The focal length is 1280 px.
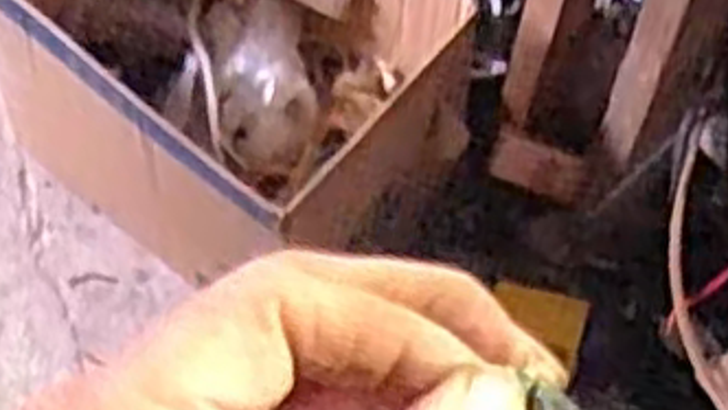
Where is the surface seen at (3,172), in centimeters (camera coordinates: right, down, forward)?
(-34.1, -3.1, 118.6)

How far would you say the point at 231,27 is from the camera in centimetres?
111.9

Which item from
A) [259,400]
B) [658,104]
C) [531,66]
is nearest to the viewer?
[259,400]

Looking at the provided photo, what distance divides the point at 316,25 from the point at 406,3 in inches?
5.06

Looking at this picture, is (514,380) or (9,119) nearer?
(514,380)

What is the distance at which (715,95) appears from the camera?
3.022 feet

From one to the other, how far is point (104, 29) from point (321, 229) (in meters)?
0.336

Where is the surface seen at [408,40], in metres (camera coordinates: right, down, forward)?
(0.037, -0.138, 1.077)

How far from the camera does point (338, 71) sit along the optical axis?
46.38 inches

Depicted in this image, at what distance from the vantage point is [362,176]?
96.9 centimetres

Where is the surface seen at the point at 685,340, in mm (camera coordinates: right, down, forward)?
(222, 94, 924)

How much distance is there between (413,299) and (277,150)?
2.865 ft

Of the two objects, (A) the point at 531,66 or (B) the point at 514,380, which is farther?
(A) the point at 531,66

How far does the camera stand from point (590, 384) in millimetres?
1107

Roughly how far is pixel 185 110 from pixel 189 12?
91 millimetres

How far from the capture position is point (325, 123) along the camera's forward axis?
115.1 centimetres

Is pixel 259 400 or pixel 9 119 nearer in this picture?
pixel 259 400

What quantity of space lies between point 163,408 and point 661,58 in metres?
0.750

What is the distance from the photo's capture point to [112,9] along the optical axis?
1.138 m

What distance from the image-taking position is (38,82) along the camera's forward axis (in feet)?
3.989

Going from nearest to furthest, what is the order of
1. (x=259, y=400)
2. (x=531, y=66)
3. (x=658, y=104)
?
(x=259, y=400)
(x=658, y=104)
(x=531, y=66)

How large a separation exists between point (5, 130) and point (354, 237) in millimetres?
390

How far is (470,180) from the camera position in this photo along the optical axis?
1193mm
